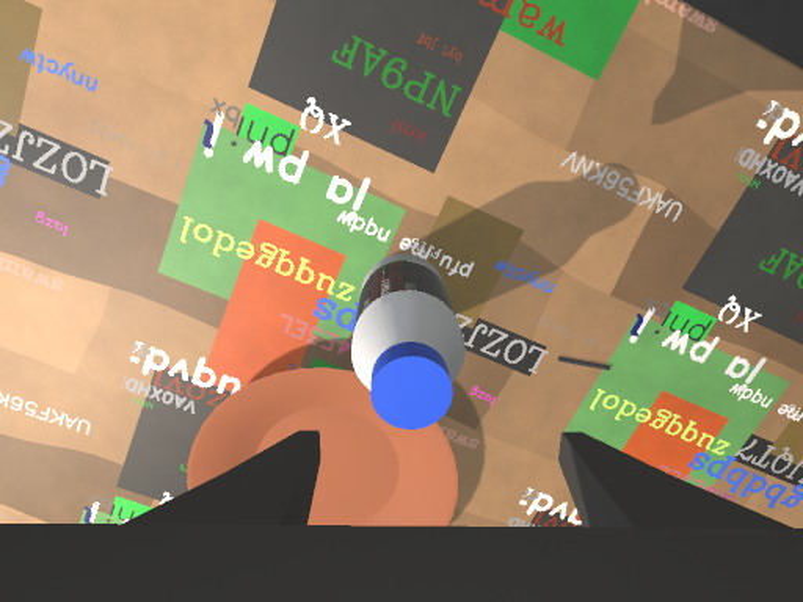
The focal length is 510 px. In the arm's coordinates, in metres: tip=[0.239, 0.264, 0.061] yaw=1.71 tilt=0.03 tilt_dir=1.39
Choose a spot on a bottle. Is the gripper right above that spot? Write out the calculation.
Bottle: at (406, 342)
Spot straight below the gripper: (427, 365)
Error right in the picture: about -0.007 m
Error up in the picture: about 0.004 m
Picture right, in the arm's axes = (cos(yaw), sin(yaw)) = (cos(1.71), sin(1.71)) = (-0.139, 0.990)
Picture up, in the arm's axes = (-sin(yaw), cos(yaw)) = (-0.990, -0.139)
Move = error right * picture right + error up * picture up = -0.007 * (-0.139, 0.990) + 0.004 * (-0.990, -0.139) = (-0.003, -0.007) m
New position = tip + move = (0.239, 0.264) + (-0.003, -0.007) = (0.236, 0.257) m
Length of the move = sqrt((-0.003)^2 + (-0.007)^2) = 0.008 m
Lined up (within 0.02 m)? 0.008 < 0.02, so yes
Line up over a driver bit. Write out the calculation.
Driver bit: at (584, 362)
Spot straight below the gripper: (427, 365)
Error right in the picture: about 0.105 m
Error up in the picture: about -0.054 m
Picture right, in the arm's axes = (cos(yaw), sin(yaw)) = (cos(1.71), sin(1.71)) = (-0.139, 0.990)
Picture up, in the arm's axes = (-sin(yaw), cos(yaw)) = (-0.990, -0.139)
Move = error right * picture right + error up * picture up = 0.105 * (-0.139, 0.990) + (-0.054) * (-0.990, -0.139) = (0.039, 0.111) m
New position = tip + move = (0.239, 0.264) + (0.039, 0.111) = (0.278, 0.375) m
Length of the move = sqrt(0.039^2 + 0.111^2) = 0.118 m
Lined up already (within 0.02 m)? 0.118 >= 0.02, so no
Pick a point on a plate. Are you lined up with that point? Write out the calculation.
Plate: at (352, 449)
Spot straight below the gripper: (427, 365)
Error right in the picture: about -0.038 m
Error up in the picture: about -0.113 m
Picture right, in the arm's axes = (cos(yaw), sin(yaw)) = (cos(1.71), sin(1.71)) = (-0.139, 0.990)
Picture up, in the arm's axes = (-sin(yaw), cos(yaw)) = (-0.990, -0.139)
Move = error right * picture right + error up * picture up = -0.038 * (-0.139, 0.990) + (-0.113) * (-0.990, -0.139) = (0.117, -0.022) m
New position = tip + move = (0.239, 0.264) + (0.117, -0.022) = (0.356, 0.242) m
Length of the move = sqrt(0.117^2 + (-0.022)^2) = 0.119 m
Lined up (within 0.02 m)? 0.119 >= 0.02, so no
